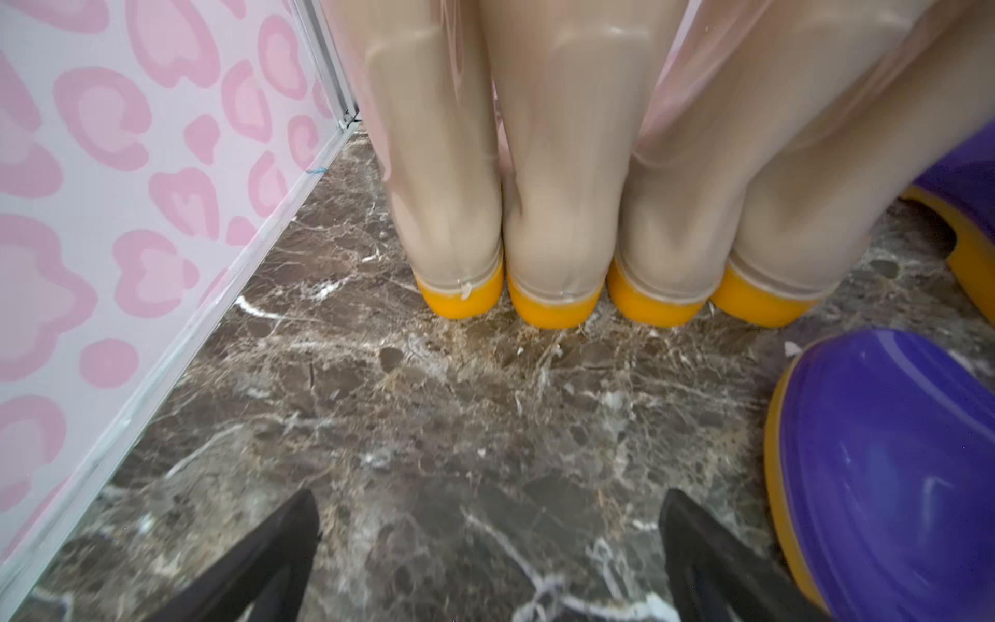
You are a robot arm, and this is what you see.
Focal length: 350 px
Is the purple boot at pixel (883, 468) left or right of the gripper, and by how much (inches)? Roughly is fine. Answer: 6 inches to the right
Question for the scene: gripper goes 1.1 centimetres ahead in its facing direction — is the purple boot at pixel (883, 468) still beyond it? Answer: yes
